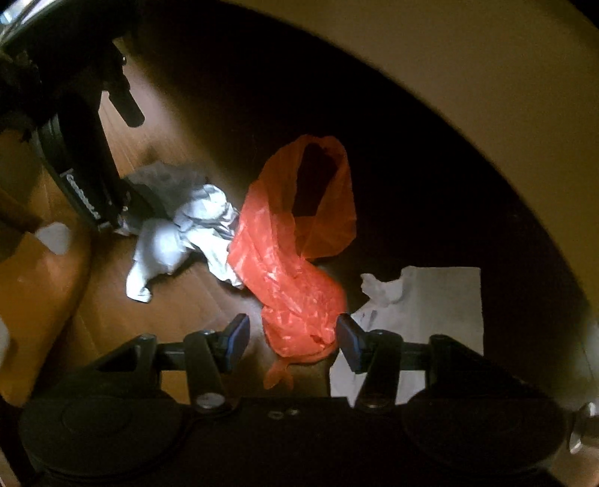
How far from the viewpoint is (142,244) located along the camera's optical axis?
23.0 centimetres

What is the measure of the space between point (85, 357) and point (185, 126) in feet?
0.96

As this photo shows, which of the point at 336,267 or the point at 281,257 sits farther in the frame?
the point at 336,267

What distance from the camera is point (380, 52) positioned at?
0.265 feet

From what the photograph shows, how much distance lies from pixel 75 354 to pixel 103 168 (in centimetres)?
22.9

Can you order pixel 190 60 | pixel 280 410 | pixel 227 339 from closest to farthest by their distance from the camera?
pixel 280 410 < pixel 227 339 < pixel 190 60

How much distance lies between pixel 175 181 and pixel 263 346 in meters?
0.16

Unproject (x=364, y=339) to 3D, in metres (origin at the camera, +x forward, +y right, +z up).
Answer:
(0.096, 0.025, -0.031)

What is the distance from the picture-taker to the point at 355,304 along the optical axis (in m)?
0.23

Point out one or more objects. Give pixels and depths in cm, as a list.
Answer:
- wooden floor (176, 311): 24.1 cm

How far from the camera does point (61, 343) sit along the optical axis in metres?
0.23

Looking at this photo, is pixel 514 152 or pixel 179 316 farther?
pixel 179 316

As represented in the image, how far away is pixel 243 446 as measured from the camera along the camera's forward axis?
4.3 centimetres

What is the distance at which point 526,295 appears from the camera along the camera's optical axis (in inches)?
9.03

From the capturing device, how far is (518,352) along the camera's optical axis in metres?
0.22

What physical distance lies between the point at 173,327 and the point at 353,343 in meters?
0.20

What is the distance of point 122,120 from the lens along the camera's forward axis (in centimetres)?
30.1

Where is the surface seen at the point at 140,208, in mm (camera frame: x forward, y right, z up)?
(216, -134, 41)
